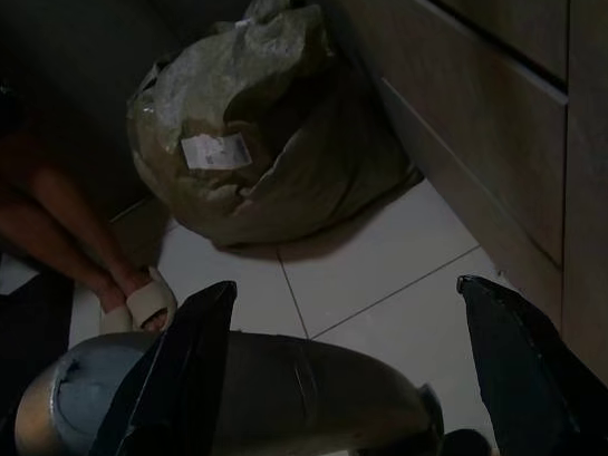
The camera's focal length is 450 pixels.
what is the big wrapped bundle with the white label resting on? it's resting on the tiled floor.
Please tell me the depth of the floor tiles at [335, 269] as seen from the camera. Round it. 93 cm
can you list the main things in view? a big wrapped bundle with a label, a person's legs and slippers, a rounded grey object, wooden panels, floor tiles and dark gripper fingers
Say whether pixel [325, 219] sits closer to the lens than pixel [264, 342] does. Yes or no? no
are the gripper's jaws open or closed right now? they look open
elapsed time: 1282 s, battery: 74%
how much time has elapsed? 1282 s have elapsed.
